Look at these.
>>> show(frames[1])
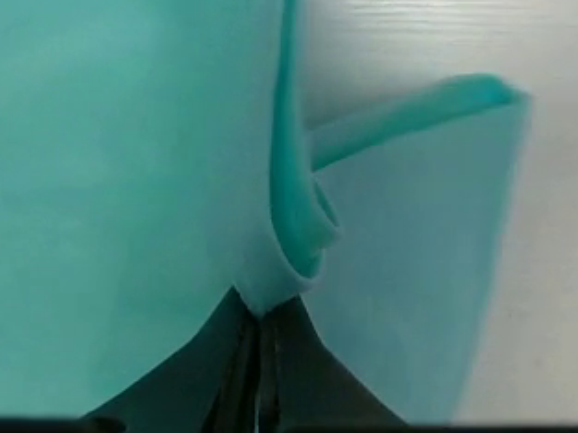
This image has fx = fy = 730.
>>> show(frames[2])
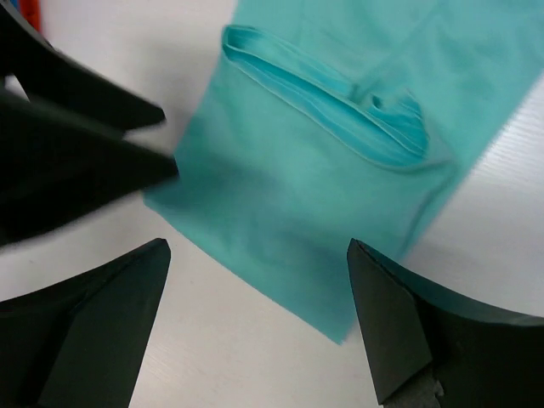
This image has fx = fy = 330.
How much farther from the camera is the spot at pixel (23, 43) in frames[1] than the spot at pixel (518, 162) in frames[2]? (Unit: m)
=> 0.066
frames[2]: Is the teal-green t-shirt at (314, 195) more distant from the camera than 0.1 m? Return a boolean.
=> True
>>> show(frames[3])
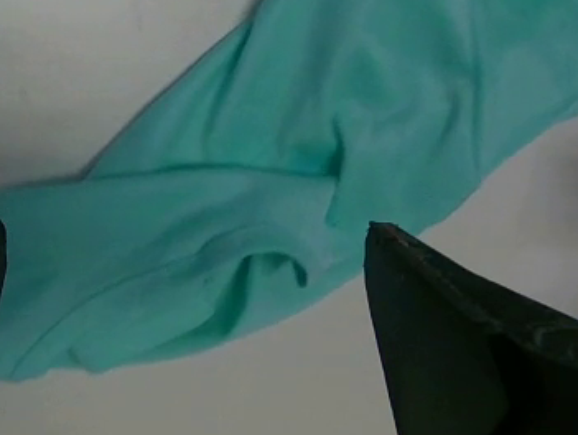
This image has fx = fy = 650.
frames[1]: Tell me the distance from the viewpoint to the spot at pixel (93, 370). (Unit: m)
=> 0.322
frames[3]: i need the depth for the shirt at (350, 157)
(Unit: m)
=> 0.343
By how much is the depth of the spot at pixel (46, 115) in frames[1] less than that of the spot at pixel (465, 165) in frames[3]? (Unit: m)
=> 0.078
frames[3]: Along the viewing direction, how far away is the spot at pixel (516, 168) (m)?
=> 0.470
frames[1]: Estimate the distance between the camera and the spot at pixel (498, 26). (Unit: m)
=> 0.275
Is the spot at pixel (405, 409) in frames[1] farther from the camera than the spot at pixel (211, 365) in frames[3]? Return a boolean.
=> False
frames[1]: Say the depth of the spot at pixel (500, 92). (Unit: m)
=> 0.281
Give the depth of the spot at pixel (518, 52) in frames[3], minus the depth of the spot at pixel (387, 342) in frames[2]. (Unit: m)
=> 0.262
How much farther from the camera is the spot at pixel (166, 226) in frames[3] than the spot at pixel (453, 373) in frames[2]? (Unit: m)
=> 0.235
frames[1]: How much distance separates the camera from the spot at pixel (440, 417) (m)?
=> 0.318
